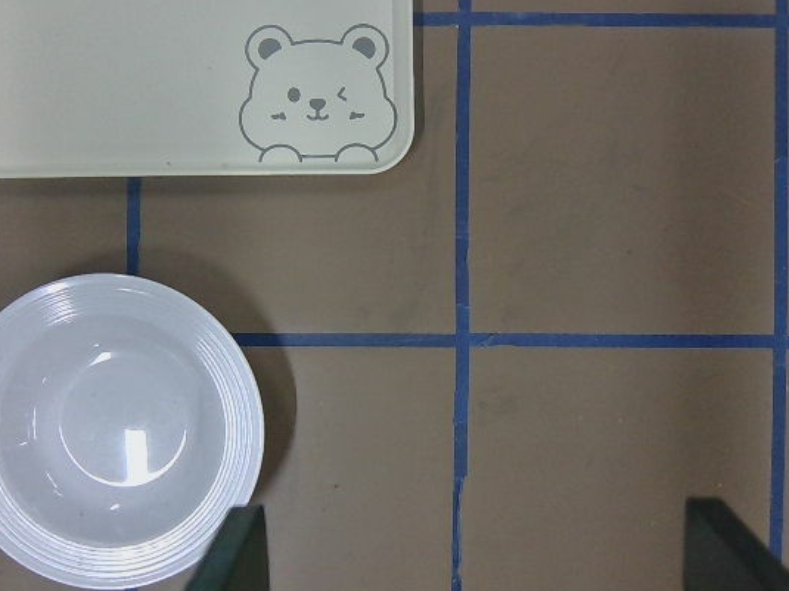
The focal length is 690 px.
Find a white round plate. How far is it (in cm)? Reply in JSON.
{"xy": [106, 429], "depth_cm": 50.4}
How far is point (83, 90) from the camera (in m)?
0.505
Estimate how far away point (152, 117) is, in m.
0.506
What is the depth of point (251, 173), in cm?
50.5
